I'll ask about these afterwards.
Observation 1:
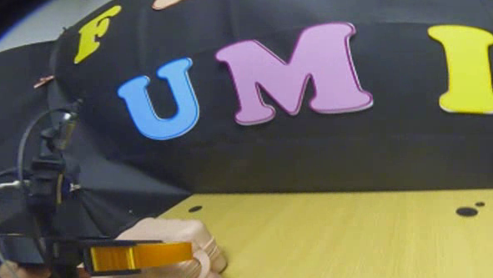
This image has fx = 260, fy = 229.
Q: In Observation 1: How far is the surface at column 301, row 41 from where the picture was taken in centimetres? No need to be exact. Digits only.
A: 59
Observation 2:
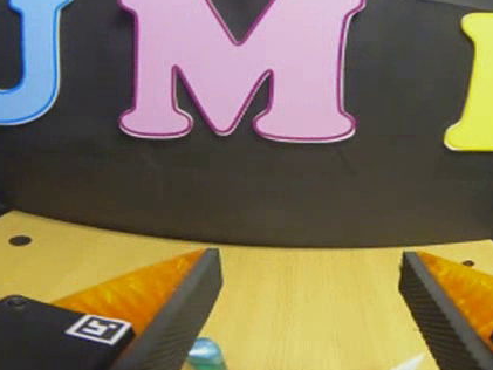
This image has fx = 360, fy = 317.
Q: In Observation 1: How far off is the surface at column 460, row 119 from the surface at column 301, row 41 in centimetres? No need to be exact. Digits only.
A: 46
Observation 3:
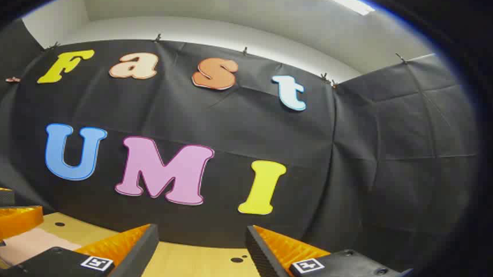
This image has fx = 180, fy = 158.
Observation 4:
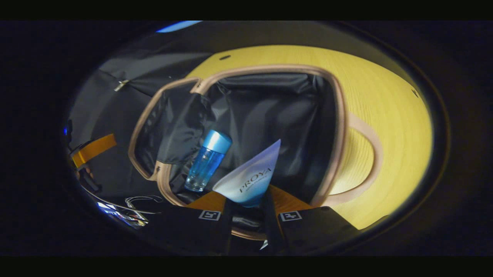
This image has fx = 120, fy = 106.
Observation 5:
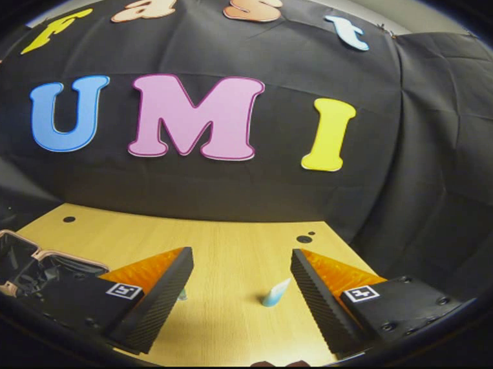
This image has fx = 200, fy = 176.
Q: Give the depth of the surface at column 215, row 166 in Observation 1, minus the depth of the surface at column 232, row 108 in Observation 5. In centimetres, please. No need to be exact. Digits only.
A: 37
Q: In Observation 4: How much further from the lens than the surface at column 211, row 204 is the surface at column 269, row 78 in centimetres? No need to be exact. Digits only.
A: 8
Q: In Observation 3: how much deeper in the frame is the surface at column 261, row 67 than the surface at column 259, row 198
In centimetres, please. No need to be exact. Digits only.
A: 11
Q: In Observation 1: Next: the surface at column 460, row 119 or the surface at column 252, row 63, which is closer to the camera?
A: surface at column 460, row 119
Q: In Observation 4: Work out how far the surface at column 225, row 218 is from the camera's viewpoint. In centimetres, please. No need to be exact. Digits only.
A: 7
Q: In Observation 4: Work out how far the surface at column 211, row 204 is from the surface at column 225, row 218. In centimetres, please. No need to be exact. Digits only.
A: 3
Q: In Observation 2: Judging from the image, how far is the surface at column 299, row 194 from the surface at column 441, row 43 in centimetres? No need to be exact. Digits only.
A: 38
